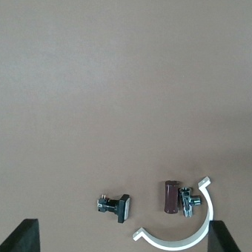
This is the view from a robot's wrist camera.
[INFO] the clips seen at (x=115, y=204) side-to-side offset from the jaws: left 4.4 cm
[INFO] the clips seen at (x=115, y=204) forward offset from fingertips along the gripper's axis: 40.9 cm
